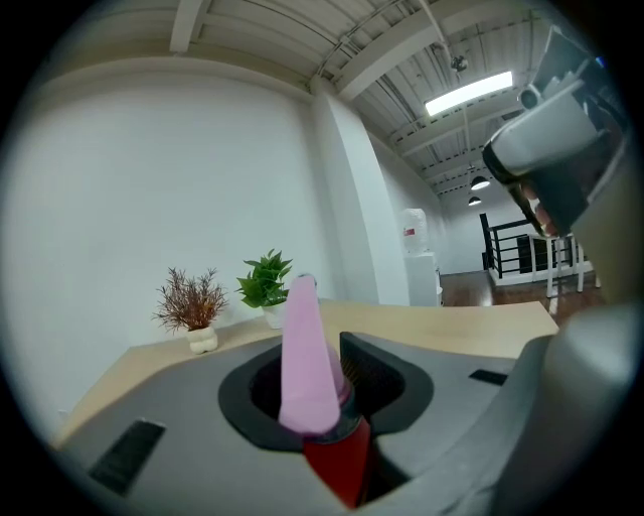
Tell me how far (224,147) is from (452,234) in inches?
271.73

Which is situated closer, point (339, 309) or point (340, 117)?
point (339, 309)

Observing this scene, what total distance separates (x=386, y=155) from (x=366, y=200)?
248.1 centimetres

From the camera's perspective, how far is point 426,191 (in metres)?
4.134

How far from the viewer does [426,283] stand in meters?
1.504

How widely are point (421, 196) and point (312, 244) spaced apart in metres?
4.195

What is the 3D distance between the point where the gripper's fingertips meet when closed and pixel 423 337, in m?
0.346

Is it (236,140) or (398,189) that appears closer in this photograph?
(236,140)

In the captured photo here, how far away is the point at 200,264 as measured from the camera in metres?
0.598

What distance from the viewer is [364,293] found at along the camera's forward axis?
43.74 inches

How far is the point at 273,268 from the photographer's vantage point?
52.3 centimetres

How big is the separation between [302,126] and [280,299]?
5.004 feet

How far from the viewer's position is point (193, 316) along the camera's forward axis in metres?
0.378

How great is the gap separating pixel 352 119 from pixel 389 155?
1894 mm

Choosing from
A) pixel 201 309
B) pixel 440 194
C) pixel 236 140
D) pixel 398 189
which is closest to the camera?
pixel 201 309

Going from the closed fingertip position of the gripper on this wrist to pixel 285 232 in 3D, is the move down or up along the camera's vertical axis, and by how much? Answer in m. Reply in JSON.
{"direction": "up", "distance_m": 0.214}

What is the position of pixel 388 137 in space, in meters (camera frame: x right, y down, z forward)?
(1.624, -2.960, 2.971)

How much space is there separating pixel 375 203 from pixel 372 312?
100.9 cm

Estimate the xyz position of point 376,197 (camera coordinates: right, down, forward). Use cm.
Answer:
(49.0, -55.4, 127.5)

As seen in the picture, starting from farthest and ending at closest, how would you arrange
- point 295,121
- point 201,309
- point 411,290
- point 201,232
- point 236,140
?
point 411,290, point 295,121, point 236,140, point 201,232, point 201,309

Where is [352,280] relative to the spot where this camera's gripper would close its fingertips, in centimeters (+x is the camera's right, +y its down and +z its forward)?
(22.7, 12.3, 105.5)

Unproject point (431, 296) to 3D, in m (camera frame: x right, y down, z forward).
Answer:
(1.221, 0.435, 1.471)

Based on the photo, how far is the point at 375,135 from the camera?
2.404 m

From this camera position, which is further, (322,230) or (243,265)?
(322,230)

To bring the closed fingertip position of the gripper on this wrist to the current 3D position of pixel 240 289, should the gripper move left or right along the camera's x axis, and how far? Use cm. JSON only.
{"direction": "left", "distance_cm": 31.0}

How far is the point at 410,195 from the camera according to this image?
10.027ft

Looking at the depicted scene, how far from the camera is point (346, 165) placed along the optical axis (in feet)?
3.705
